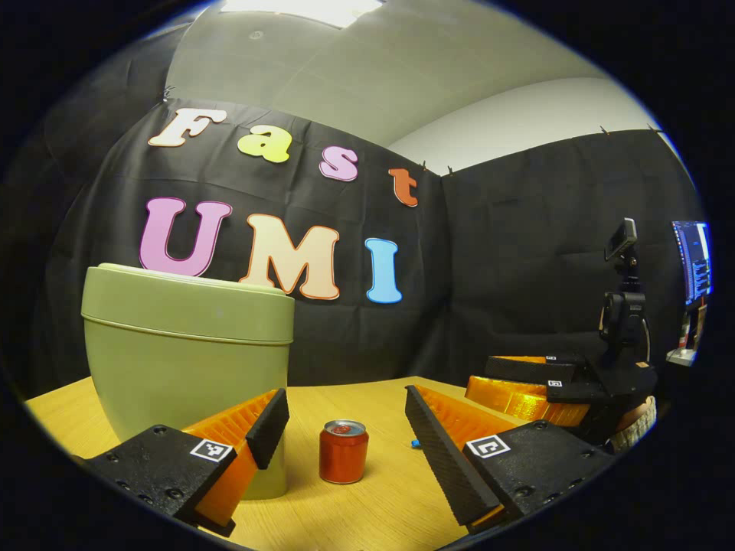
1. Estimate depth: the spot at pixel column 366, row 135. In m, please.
Measured from the camera, the spot at pixel column 366, row 135 is 2.103 m away.
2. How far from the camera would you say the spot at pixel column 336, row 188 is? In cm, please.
Along the camera's viewing axis, the spot at pixel column 336, row 188 is 93.0 cm out.
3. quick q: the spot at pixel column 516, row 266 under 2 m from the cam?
yes
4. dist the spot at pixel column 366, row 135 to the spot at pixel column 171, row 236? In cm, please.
The spot at pixel column 171, row 236 lies at a distance from the spot at pixel column 366, row 135 of about 222.8 cm.
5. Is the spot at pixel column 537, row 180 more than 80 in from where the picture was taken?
no
